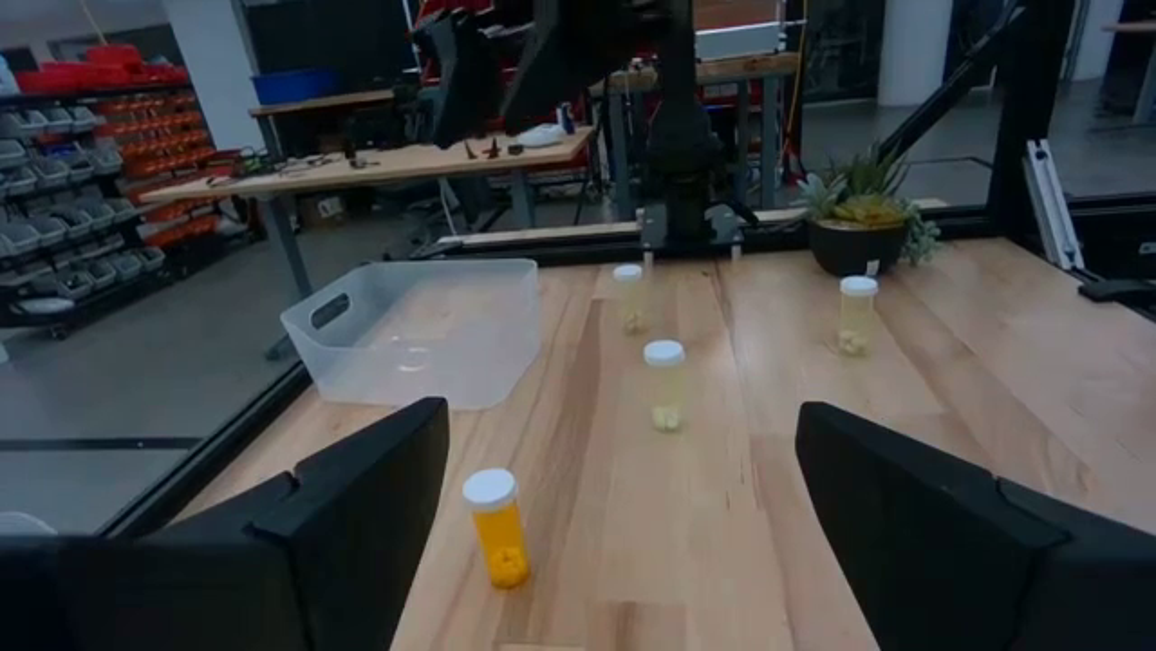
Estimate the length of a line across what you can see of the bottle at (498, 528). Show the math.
Physical span ≈ 2.2 cm
Edge pixels: (478, 535), (521, 521)
Apparent span = sqrt((521 - 478)^2 + (535 - 521)^2) = 45 px
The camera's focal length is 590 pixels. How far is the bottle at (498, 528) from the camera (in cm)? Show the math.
Distance from the camera = focal length * physical span / apparent span = 590 * 2.2 / 45 = 28.8 cm
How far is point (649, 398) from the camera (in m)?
0.46
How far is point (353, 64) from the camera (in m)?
4.20
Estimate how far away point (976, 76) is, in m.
0.62
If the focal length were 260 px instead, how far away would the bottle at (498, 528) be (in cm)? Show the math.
Distance from the camera = focal length * physical span / apparent span = 260 * 2.2 / 45 = 12.7 cm
